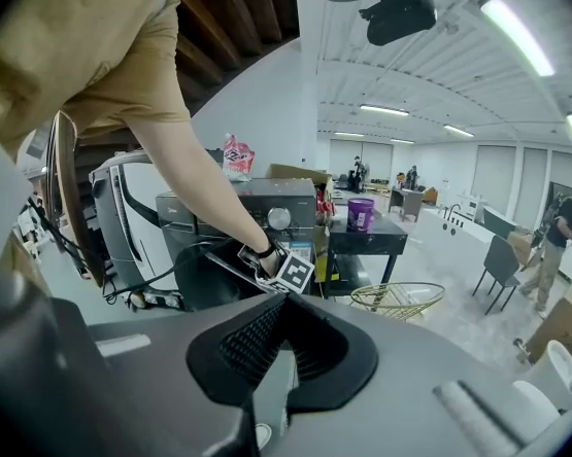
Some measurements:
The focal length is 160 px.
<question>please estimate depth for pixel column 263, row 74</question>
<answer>It's 128.0 centimeters away.</answer>
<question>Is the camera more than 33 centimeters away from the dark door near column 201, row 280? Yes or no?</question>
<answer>yes</answer>
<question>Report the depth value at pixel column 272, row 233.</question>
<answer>The camera is 46.5 centimeters from pixel column 272, row 233.</answer>
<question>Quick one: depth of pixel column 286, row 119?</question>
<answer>153.4 centimeters or so.</answer>
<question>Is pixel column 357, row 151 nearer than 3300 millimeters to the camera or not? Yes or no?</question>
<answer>no</answer>
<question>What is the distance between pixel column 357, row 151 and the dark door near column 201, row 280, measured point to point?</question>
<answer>Around 586.9 centimeters, point to point.</answer>
